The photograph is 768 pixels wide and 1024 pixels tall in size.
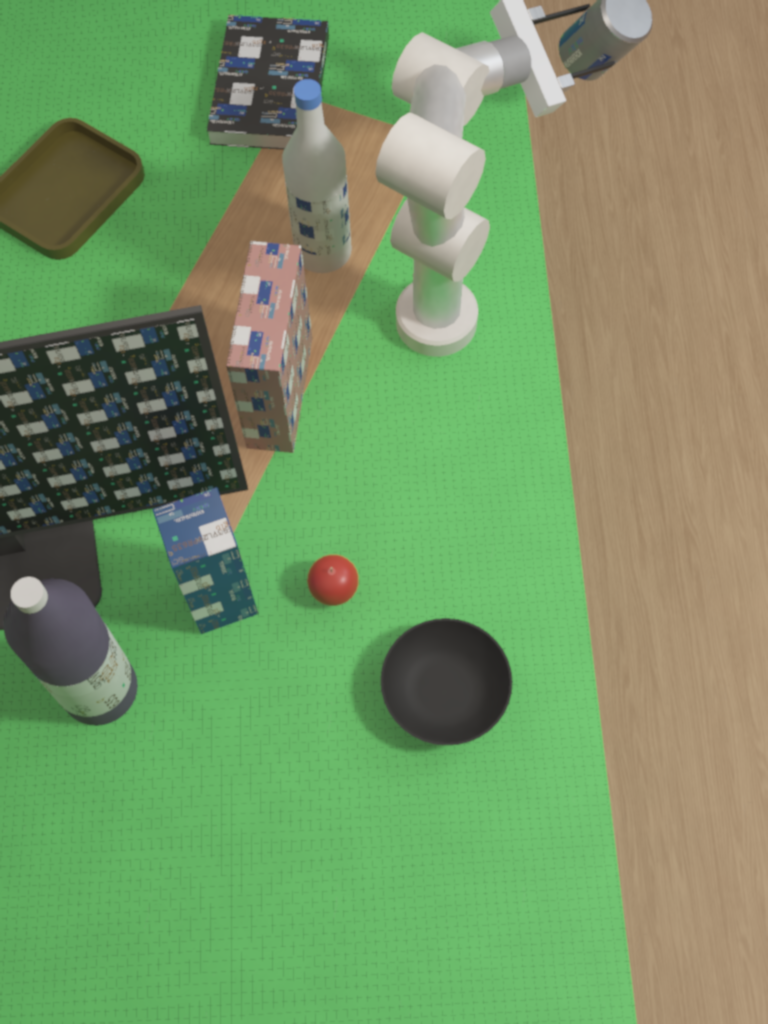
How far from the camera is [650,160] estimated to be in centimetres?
278.4

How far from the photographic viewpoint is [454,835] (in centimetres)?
141.1

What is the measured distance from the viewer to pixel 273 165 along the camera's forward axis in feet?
5.861

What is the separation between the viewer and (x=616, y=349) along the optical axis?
259.3 centimetres

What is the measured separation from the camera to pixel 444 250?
4.811 feet

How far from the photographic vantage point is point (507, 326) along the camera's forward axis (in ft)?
5.495

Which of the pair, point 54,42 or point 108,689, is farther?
point 54,42

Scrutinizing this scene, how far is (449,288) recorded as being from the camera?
155.8 centimetres

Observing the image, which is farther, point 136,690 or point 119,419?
point 136,690

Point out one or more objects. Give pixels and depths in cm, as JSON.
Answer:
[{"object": "can", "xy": [604, 35], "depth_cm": 158.5}]

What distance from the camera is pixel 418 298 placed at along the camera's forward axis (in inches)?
62.75

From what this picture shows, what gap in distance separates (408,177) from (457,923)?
30.80 inches

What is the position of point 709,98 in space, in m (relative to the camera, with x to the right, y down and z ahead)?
(0.715, -0.908, 2.851)

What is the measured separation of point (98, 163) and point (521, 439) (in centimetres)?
70.9

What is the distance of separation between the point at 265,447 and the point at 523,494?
0.321 meters

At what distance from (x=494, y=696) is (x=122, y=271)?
752mm

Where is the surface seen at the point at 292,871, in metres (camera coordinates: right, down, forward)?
(-0.099, 0.387, 1.398)

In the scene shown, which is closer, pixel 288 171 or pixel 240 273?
pixel 288 171
